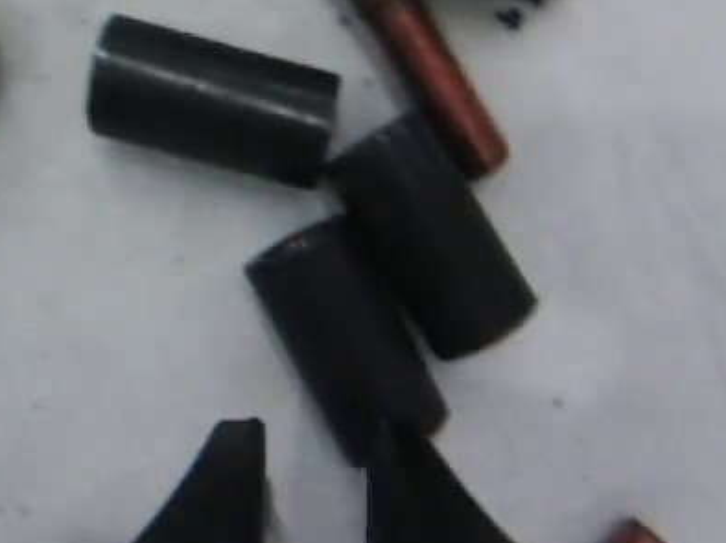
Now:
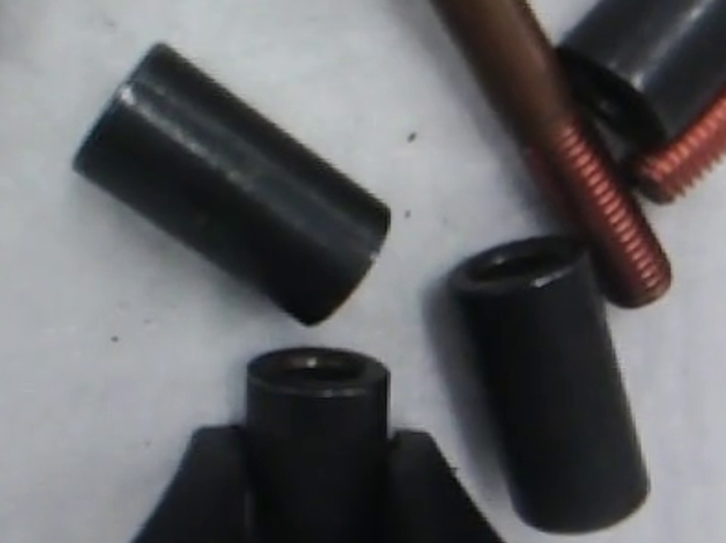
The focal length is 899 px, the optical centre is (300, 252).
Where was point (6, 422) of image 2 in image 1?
[121, 355]
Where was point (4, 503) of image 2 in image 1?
[144, 421]
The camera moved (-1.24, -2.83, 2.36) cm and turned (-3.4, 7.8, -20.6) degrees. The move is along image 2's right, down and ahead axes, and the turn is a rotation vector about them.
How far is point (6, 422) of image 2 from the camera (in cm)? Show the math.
Match in image 1: (121, 355)
Lens distortion: small
Without the rotation = (121, 355) rotated by (3.4, -7.8, 20.6) degrees = (-24, 211)
Parallax in y = 211 - 422 = -211 px
Pixels from centre = 211 - 252 = -41 px
Depth = (focal length * move down - pixels from centre * move ahead) / parallax = (899 * (-2.83) - (-41) * 2.36) / (-211) = (-2544.17 - (-96.76)) / (-211) = -2447.41 / (-211) = 11.6 cm
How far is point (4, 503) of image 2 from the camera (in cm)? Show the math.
Match in image 1: (144, 421)
Lens distortion: small
Without the rotation = (144, 421) rotated by (3.4, -7.8, 20.6) degrees = (-24, 283)
Parallax in y = 283 - 503 = -220 px
Pixels from centre = 283 - 252 = 31 px
Depth = (focal length * move down - pixels from centre * move ahead) / parallax = (899 * (-2.83) - 31 * 2.36) / (-220) = (-2544.17 - 73.16) / (-220) = -2617.33 / (-220) = 11.9 cm
